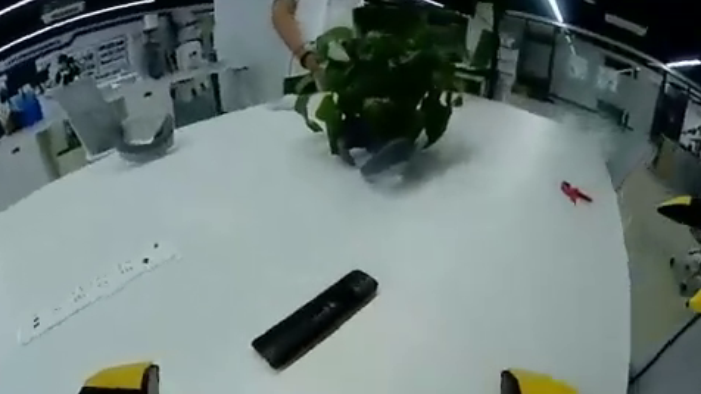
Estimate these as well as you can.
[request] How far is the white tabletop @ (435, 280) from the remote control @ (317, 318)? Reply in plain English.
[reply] Around 15.5cm.
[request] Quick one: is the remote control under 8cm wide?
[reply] yes
